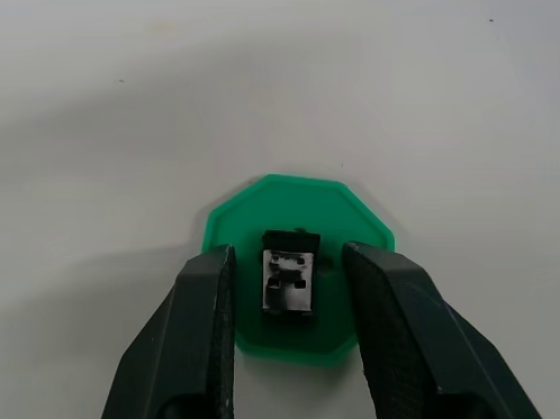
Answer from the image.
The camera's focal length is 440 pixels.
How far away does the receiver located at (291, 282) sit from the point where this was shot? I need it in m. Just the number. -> 0.096
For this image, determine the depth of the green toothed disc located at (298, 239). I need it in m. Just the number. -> 0.100
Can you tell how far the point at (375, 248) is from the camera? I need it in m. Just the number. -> 0.093
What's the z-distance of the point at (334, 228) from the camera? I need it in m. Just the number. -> 0.110
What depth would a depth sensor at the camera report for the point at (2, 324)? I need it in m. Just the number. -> 0.103
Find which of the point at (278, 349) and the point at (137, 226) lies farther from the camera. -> point at (137, 226)
